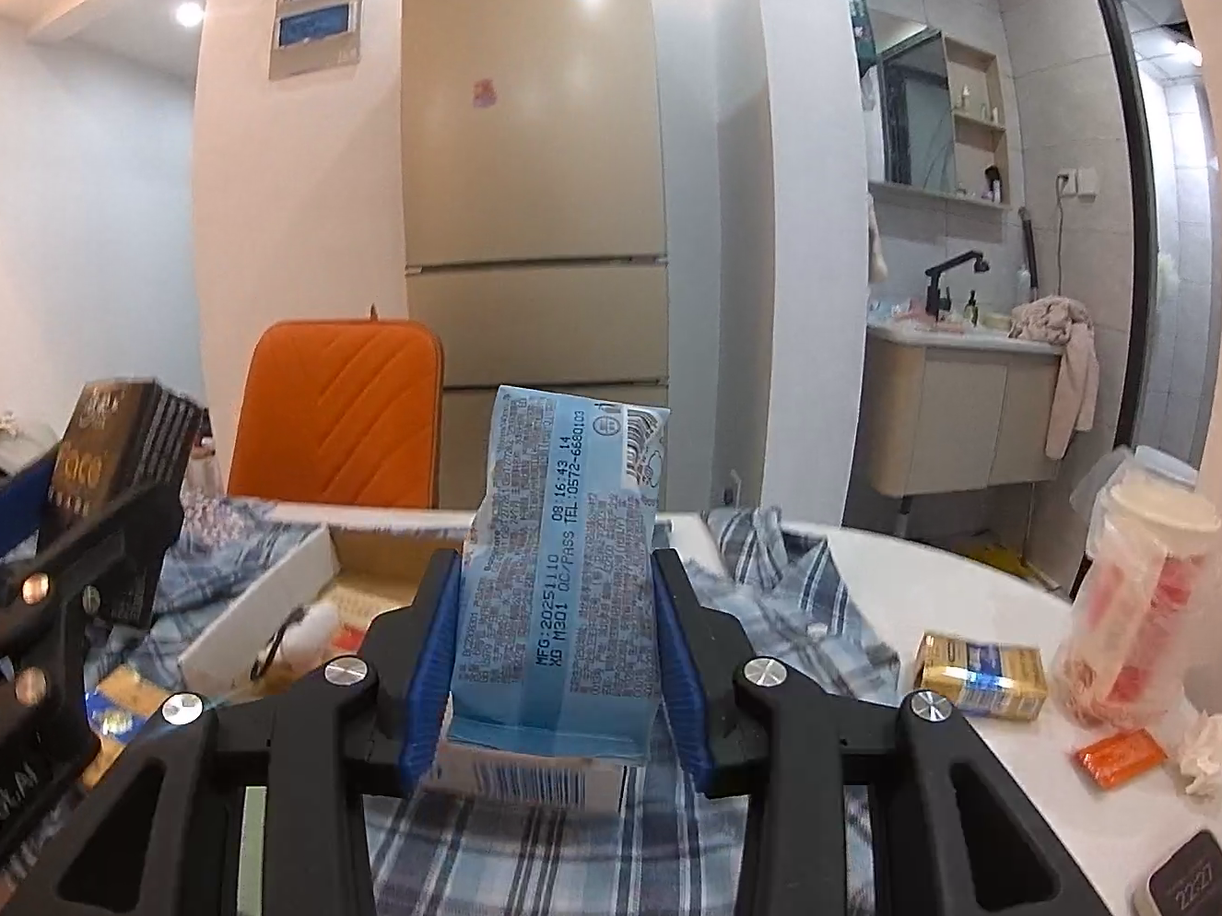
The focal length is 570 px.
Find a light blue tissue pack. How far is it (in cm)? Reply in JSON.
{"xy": [561, 580], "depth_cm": 10.1}
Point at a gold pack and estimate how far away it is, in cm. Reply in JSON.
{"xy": [985, 676], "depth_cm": 22.5}
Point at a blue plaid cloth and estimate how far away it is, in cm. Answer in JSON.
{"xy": [557, 884], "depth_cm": 17.4}
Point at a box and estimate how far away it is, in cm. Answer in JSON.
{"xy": [262, 626], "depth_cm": 31.5}
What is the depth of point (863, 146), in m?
1.04
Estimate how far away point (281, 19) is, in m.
1.35
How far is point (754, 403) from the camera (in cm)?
131.6
